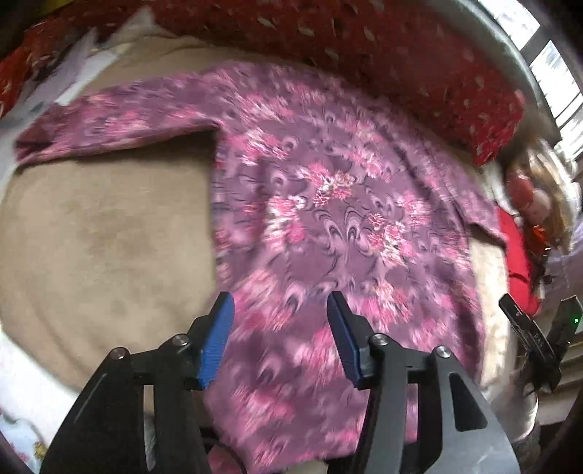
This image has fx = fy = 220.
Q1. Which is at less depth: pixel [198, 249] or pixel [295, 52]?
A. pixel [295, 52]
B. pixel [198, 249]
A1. B. pixel [198, 249]

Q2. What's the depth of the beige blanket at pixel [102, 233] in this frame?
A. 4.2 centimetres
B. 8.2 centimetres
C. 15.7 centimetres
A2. C. 15.7 centimetres

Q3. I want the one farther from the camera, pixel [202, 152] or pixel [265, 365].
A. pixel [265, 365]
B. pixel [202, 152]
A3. B. pixel [202, 152]

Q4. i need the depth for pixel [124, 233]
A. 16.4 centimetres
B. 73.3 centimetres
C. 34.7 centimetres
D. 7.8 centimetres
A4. A. 16.4 centimetres

